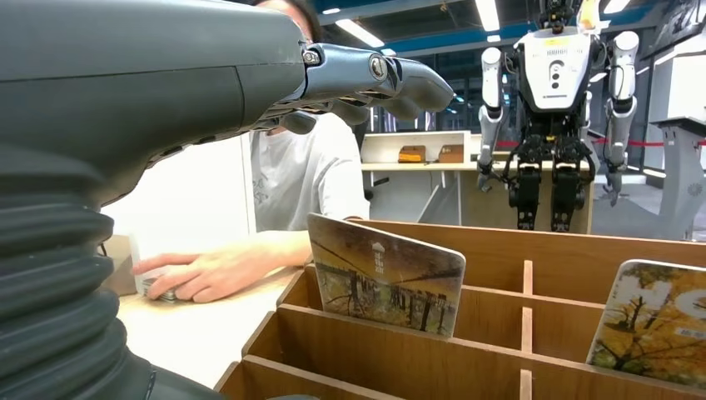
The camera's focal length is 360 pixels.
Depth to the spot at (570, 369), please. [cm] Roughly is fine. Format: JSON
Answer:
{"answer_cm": 11}
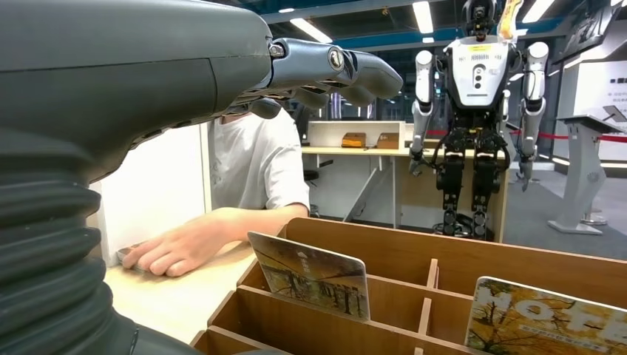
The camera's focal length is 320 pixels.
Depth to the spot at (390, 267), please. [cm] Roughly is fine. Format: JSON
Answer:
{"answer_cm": 19}
